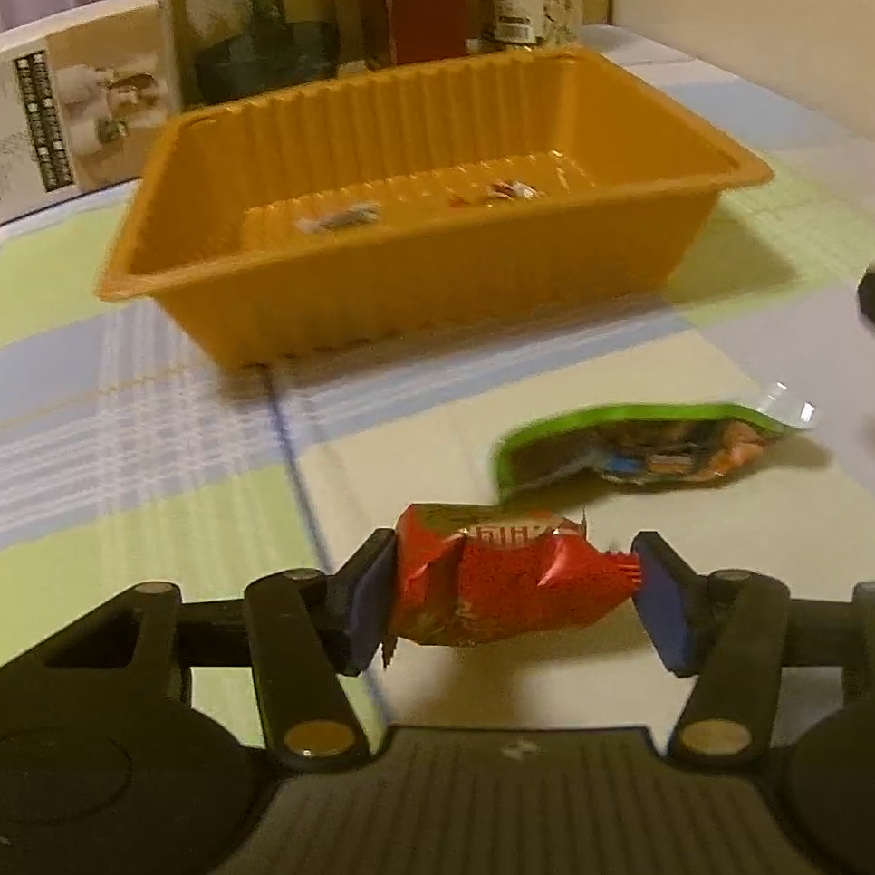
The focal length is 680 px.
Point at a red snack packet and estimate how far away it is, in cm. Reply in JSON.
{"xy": [478, 573], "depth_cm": 13.4}
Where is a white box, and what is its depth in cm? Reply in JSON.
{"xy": [50, 111], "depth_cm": 37.0}
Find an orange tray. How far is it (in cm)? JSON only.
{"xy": [221, 197], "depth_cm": 36.2}
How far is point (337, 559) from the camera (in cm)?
20.3
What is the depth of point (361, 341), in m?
0.280
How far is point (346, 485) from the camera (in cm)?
22.5
